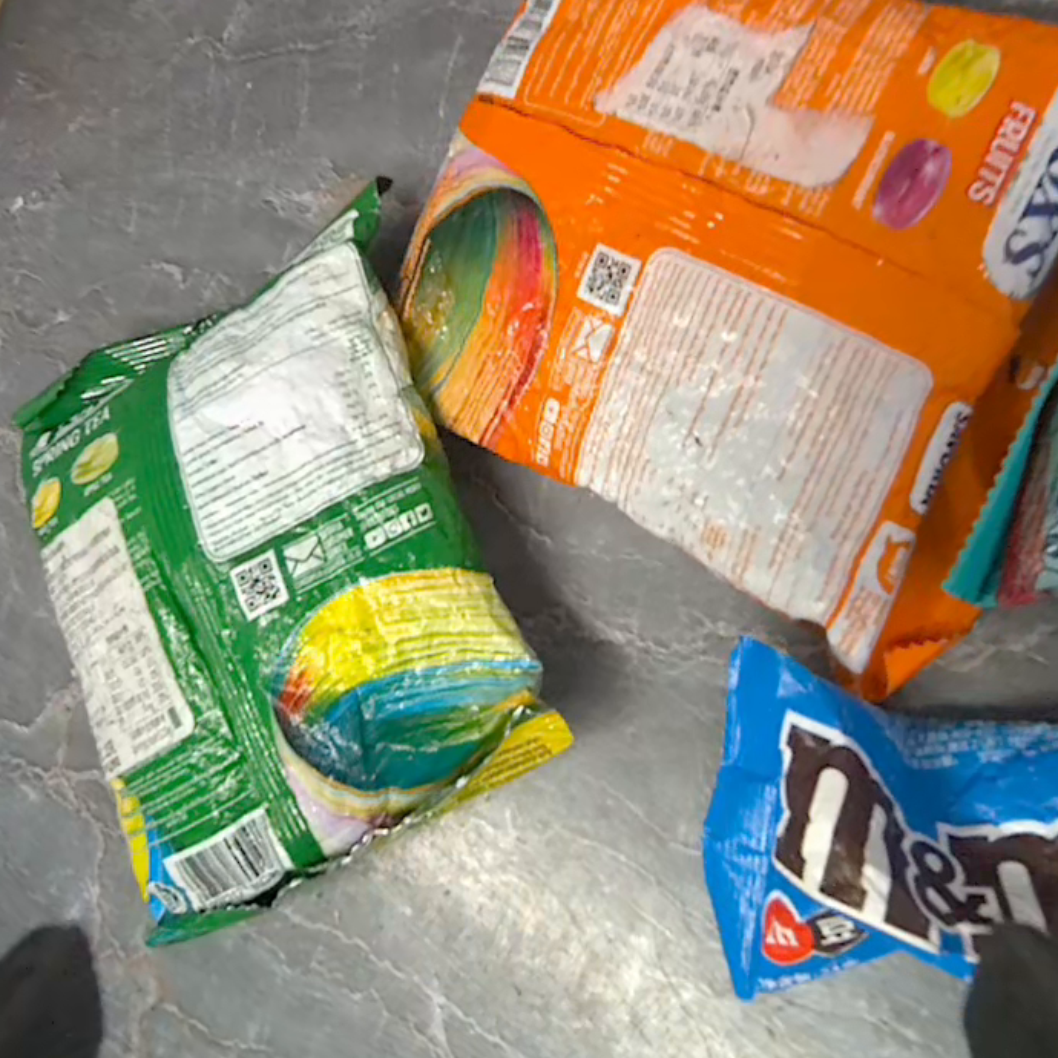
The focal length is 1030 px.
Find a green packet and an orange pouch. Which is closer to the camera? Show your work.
Green packet: pixel (304, 663), depth ≈ 23.5 cm
Orange pouch: pixel (775, 170), depth ≈ 21.0 cm
Depths: 21.0 < 23.5
Closer to the camera: orange pouch
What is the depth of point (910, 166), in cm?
20.2
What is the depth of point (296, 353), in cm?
24.5
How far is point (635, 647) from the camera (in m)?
0.243
